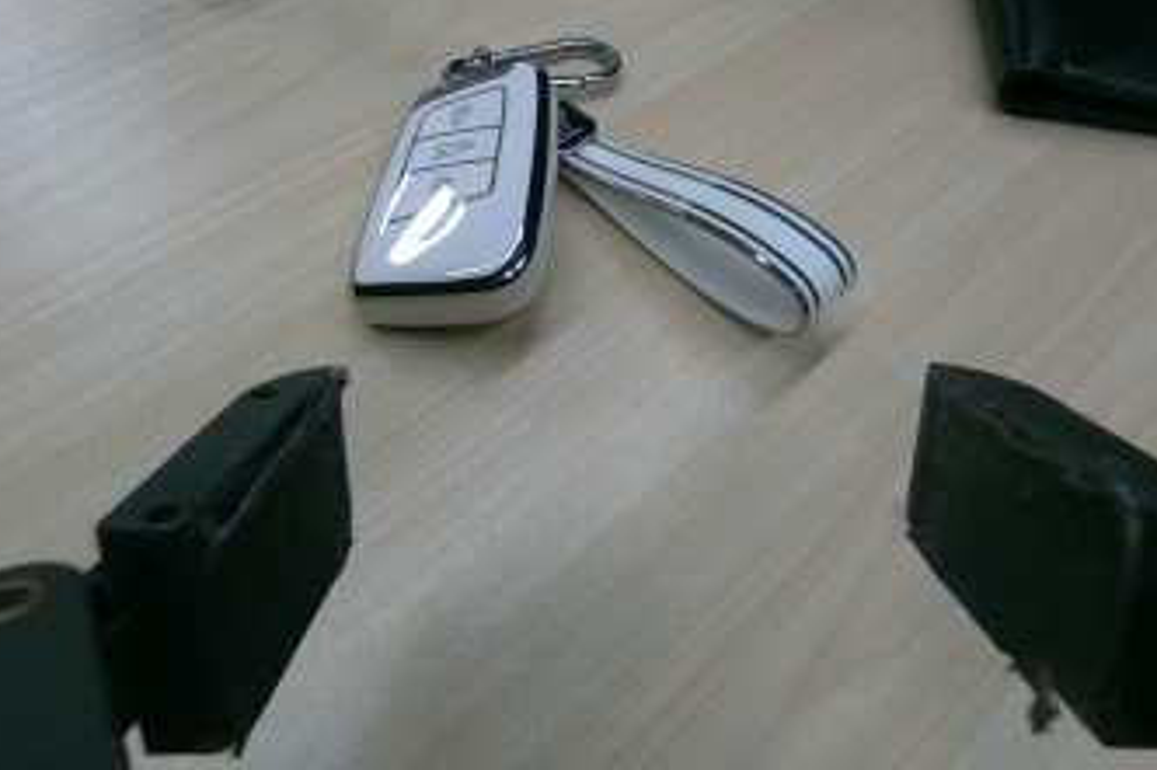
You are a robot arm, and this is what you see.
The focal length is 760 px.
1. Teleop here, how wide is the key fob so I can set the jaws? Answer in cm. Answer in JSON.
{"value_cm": 3.6}
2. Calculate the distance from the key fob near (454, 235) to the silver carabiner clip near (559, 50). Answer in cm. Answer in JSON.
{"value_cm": 9.4}
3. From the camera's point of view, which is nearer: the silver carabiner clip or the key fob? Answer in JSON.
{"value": "key fob"}
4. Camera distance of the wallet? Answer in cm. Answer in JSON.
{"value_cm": 21.7}
